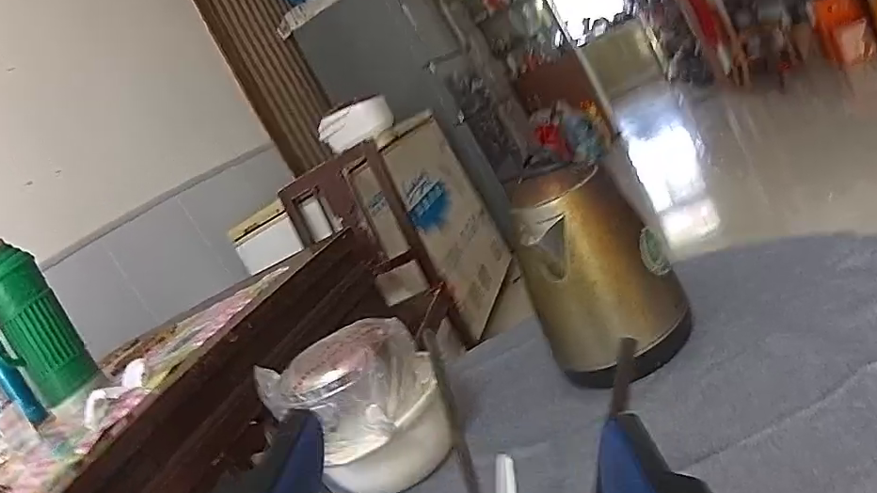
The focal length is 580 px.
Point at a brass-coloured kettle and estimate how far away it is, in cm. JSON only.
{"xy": [598, 277], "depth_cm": 52.9}
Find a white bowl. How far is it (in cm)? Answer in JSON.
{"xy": [416, 447], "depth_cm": 56.1}
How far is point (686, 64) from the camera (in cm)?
431.9
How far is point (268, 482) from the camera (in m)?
0.094
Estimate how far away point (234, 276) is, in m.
2.130
